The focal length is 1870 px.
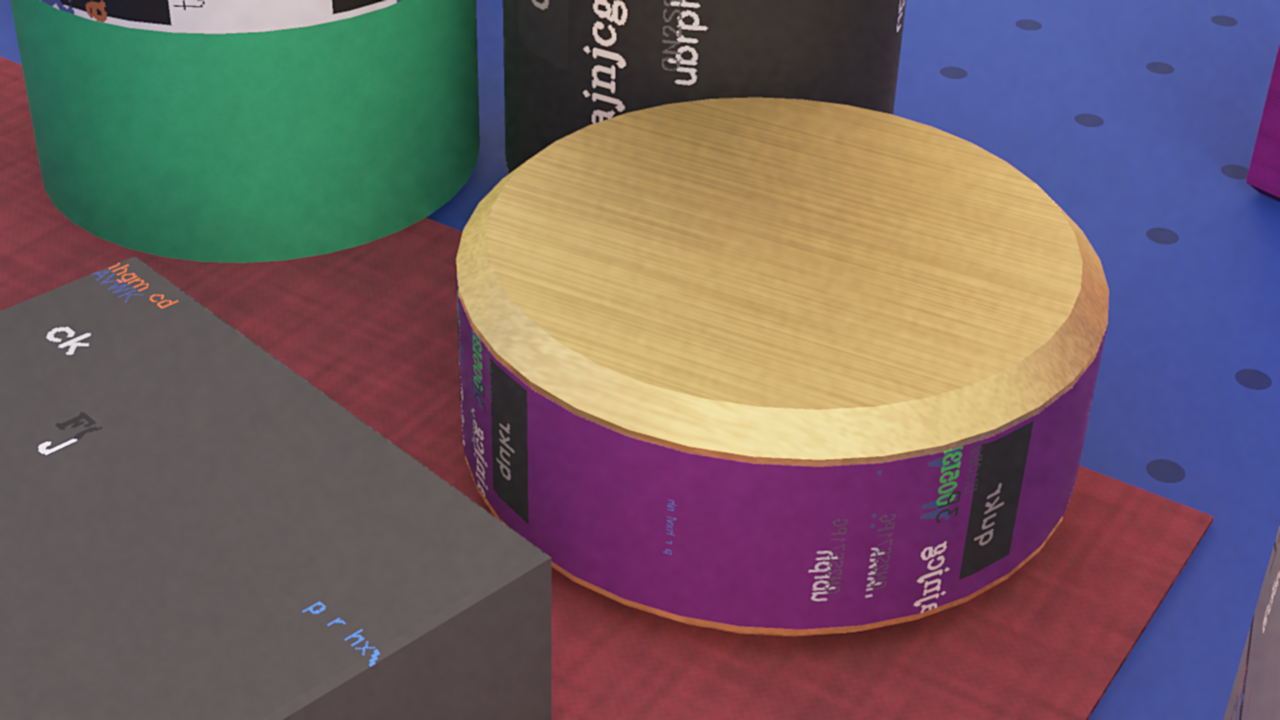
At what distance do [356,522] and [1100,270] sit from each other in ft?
0.339

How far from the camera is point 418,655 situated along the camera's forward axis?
195mm

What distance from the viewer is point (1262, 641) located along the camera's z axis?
0.483ft

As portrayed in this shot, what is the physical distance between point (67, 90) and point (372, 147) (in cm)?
4.8

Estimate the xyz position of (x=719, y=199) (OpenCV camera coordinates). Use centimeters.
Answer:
(1.1, -2.1, 25.1)

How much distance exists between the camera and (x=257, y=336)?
11.14 inches

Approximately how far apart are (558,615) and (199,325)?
5.8cm

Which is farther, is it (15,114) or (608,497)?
(15,114)

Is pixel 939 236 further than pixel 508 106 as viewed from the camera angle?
No

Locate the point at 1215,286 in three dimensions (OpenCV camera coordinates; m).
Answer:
(0.093, -0.012, 0.304)

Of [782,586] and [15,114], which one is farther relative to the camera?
[15,114]

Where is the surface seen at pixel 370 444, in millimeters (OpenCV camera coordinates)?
(-31, 10, 218)

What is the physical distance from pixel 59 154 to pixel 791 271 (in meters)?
0.132

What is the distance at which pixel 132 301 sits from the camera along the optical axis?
9.51 inches

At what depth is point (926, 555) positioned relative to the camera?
22.4 cm

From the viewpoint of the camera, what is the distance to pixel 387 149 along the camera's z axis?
0.299 m

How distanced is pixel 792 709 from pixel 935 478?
0.107 ft

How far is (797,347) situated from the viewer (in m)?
0.223

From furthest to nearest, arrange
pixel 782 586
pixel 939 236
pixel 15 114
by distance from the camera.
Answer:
pixel 15 114 → pixel 939 236 → pixel 782 586

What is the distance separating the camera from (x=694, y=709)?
0.728 ft

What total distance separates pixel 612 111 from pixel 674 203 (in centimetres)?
4.3

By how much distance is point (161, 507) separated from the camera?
0.208 meters

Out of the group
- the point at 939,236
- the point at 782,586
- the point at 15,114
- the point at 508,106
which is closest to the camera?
the point at 782,586
